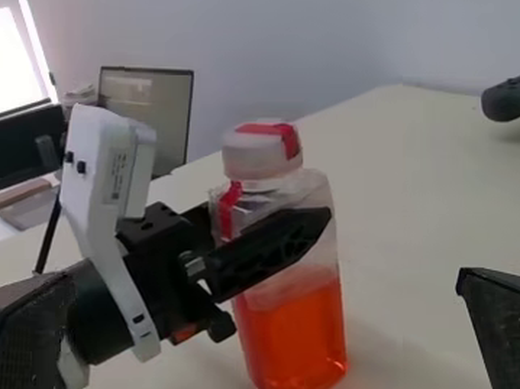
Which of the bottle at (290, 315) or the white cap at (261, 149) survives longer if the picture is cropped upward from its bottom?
the white cap
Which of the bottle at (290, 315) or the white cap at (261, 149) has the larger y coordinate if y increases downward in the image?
the bottle
